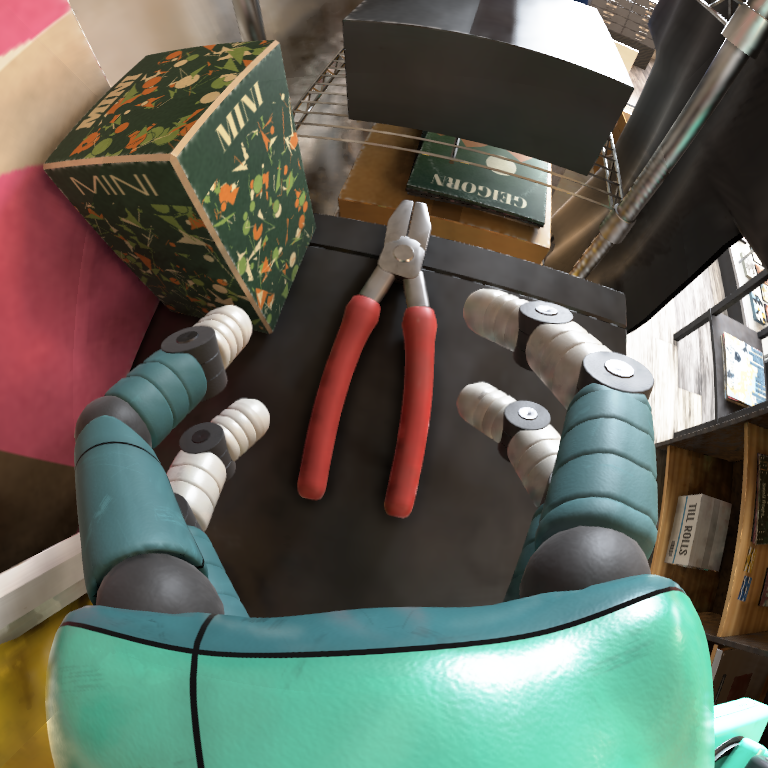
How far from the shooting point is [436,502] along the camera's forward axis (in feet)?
0.594

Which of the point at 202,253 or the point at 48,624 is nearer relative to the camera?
the point at 48,624

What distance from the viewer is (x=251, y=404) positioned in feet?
0.449

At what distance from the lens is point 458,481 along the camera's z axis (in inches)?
7.24

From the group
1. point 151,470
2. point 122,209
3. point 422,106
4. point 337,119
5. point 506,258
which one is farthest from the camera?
point 337,119

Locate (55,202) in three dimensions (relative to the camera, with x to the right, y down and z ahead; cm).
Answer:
(-13.6, -7.5, 11.2)

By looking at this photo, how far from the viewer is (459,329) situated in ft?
0.679

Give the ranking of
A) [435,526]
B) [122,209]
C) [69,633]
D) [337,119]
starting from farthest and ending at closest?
[337,119], [435,526], [122,209], [69,633]

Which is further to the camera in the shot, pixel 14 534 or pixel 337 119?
pixel 337 119

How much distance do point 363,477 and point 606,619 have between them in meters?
0.159

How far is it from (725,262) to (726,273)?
83mm

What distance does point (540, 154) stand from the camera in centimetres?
38.6

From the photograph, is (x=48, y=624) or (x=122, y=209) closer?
(x=48, y=624)

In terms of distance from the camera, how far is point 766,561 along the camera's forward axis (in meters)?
0.827

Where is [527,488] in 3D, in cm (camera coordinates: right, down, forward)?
(4.3, 3.1, 11.1)

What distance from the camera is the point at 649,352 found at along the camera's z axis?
167.1cm

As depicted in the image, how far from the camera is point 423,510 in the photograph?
180 mm

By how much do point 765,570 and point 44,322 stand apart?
1.784 metres

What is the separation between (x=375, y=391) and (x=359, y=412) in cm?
1.3

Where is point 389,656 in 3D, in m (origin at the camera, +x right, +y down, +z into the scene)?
(0.000, 0.023, 0.028)

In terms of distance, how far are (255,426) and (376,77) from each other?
408 millimetres

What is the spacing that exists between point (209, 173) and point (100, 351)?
0.399 ft

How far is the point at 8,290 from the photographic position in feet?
0.334
